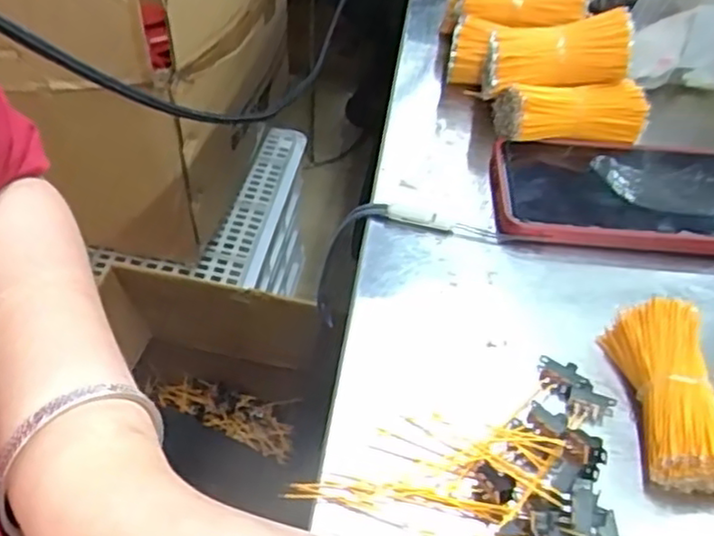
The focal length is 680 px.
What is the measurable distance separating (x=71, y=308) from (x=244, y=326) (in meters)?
0.56

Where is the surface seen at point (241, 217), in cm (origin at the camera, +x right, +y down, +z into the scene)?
(-17.2, -7.5, 100.1)

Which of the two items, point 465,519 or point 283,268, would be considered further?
point 283,268

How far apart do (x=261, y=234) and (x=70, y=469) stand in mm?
809

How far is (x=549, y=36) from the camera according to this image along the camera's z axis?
424mm

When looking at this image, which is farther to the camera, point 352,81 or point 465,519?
point 352,81

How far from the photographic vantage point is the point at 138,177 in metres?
0.80

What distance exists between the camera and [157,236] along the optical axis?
0.88 metres

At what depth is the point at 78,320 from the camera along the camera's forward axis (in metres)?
0.27

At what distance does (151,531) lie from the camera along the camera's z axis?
19.1cm

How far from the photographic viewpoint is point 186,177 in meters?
0.81

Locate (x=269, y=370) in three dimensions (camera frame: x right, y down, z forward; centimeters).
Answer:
(-11.4, 13.2, 87.4)

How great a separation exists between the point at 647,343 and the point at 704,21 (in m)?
0.25

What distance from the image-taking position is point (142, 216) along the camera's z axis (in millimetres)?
854

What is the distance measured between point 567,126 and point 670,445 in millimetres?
208

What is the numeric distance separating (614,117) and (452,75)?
111 mm

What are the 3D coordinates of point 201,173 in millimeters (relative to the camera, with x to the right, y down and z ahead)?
(-193, -117, 832)

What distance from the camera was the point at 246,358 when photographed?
0.87m

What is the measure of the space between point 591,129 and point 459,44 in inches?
4.20

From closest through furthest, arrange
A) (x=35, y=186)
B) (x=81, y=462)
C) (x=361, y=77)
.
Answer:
(x=81, y=462) < (x=35, y=186) < (x=361, y=77)

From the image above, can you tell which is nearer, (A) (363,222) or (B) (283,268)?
(A) (363,222)

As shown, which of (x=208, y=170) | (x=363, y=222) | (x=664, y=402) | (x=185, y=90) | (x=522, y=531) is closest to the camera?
(x=522, y=531)

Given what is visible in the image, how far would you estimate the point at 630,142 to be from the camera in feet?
1.41
